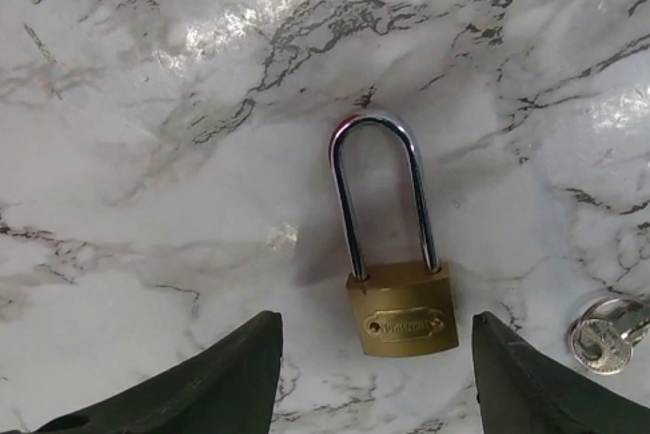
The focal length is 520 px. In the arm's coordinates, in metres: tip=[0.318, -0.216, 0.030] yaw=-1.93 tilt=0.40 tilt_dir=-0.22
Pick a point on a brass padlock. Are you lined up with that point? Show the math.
Brass padlock: pixel (402, 302)
Where the gripper would land: (377, 313)
Error right in the picture ≈ 0.007 m
Error up in the picture ≈ 0.004 m
Picture right, in the arm's axes = (cos(yaw), sin(yaw)) = (cos(-1.93), sin(-1.93)) = (-0.352, -0.936)
Picture up, in the arm's axes = (-sin(yaw), cos(yaw)) = (0.936, -0.352)
Move = error right × picture right + error up × picture up = 0.007 × (-0.352, -0.936) + 0.004 × (0.936, -0.352) = (0.001, -0.008) m
Goal = tip + move = (0.318, -0.216) + (0.001, -0.008) = (0.319, -0.224) m
Length of the move = √(0.001² + (-0.008)²) = 0.008 m
Lined up (within 0.02 m)? 0.008 < 0.02, so yes
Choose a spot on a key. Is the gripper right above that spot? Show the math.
Key: pixel (603, 335)
Where the gripper would land: (377, 313)
Error right in the picture ≈ 0.069 m
Error up in the picture ≈ -0.011 m
Picture right, in the arm's axes = (cos(yaw), sin(yaw)) = (cos(-1.93), sin(-1.93)) = (-0.352, -0.936)
Picture up, in the arm's axes = (-sin(yaw), cos(yaw)) = (0.936, -0.352)
Move = error right × picture right + error up × picture up = 0.069 × (-0.352, -0.936) + (-0.011) × (0.936, -0.352) = (-0.035, -0.061) m
Goal = tip + move = (0.318, -0.216) + (-0.035, -0.061) = (0.283, -0.277) m
Length of the move = √((-0.035)² + (-0.061)²) = 0.070 m
Lined up (within 0.02 m)? 0.070 ≥ 0.02, so no
